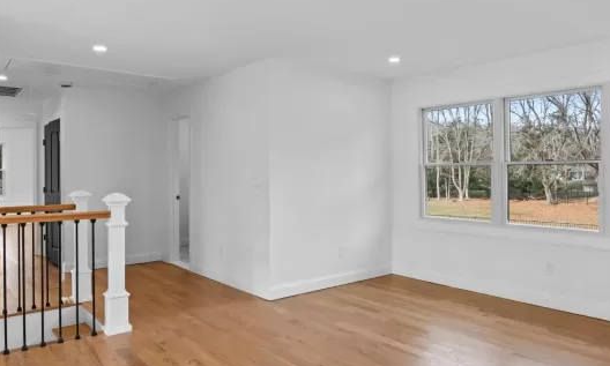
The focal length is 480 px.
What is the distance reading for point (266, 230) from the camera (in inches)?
195

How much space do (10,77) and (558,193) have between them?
20.3ft

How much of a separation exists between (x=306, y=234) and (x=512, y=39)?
280 cm

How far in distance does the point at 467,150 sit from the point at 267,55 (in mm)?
2443

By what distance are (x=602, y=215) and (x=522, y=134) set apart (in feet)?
3.73

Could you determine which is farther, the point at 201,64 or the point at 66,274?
the point at 66,274

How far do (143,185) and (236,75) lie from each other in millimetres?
2606

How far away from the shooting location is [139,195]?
7096mm

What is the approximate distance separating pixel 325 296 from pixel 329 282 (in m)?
0.35

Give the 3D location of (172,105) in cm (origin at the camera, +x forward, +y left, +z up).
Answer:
(695, 184, 110)

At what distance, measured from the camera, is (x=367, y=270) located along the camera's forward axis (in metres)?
5.72

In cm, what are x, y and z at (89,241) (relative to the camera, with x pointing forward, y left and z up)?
(658, 277, -76)

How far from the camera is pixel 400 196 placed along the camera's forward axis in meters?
5.86

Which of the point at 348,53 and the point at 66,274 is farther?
the point at 66,274

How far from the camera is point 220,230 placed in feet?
19.0

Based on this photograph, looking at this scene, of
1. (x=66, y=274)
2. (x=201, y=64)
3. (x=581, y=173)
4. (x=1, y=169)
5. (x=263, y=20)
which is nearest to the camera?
(x=263, y=20)

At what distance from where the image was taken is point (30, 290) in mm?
5446

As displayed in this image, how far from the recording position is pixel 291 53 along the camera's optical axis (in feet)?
15.2

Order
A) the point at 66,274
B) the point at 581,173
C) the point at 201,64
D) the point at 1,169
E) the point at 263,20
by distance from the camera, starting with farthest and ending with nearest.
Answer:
1. the point at 1,169
2. the point at 66,274
3. the point at 201,64
4. the point at 581,173
5. the point at 263,20

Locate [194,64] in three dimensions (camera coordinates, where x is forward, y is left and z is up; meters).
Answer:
(5.14, 1.14, 1.25)

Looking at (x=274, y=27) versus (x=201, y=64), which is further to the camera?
(x=201, y=64)

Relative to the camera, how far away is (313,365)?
10.7 ft

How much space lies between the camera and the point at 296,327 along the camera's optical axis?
405 centimetres
